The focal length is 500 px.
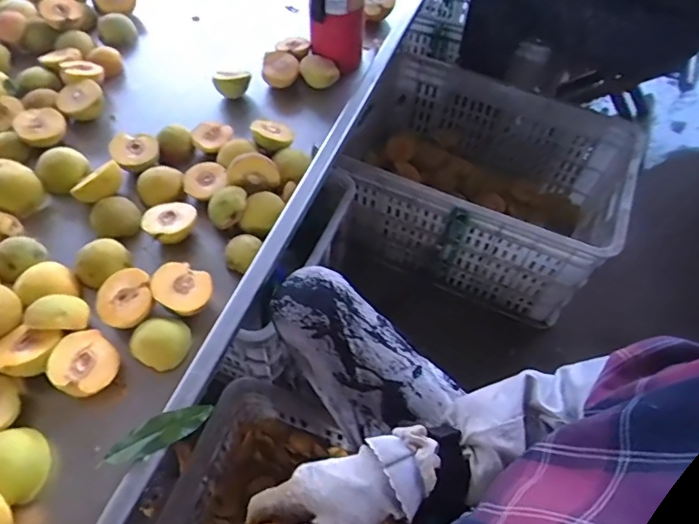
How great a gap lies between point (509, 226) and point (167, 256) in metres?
0.542

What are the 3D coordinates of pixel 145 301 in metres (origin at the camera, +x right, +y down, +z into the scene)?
(-0.217, 0.042, 0.535)

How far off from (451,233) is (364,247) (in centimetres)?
20.3

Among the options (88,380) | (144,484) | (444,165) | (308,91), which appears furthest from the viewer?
(444,165)

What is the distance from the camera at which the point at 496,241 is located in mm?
893

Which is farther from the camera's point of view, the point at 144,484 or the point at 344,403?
the point at 344,403

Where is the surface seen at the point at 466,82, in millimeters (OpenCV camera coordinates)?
(240, -368, 1029)

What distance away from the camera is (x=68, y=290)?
1.824 feet

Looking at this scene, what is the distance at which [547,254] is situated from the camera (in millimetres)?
864

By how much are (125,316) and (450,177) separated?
73.8cm

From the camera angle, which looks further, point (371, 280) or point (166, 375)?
point (371, 280)

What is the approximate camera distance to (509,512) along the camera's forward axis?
0.316 meters

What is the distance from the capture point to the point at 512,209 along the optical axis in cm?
114.5

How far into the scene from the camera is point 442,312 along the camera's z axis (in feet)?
3.623

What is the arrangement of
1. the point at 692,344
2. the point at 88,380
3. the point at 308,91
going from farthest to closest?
the point at 308,91 > the point at 88,380 > the point at 692,344

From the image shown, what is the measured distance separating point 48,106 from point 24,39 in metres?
0.178

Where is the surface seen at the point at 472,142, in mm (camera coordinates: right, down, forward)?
(282, -275, 1156)

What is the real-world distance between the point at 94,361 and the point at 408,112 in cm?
85.7

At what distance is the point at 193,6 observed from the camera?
1.048 m

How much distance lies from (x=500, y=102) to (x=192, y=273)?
2.629 feet

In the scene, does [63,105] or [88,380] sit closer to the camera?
[88,380]

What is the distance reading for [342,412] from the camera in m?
0.537

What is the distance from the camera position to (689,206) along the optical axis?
1190mm
